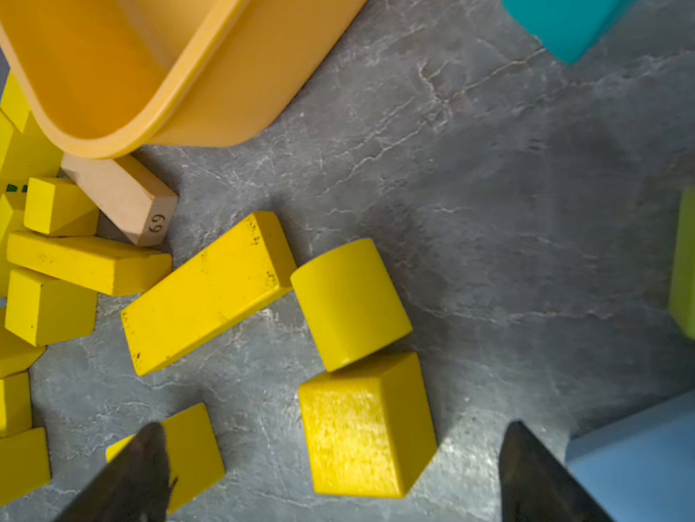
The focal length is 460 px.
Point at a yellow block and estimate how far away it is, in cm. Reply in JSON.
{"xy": [368, 426], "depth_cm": 12.8}
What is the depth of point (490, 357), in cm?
14.1
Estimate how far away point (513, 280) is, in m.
0.138
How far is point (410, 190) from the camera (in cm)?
15.6
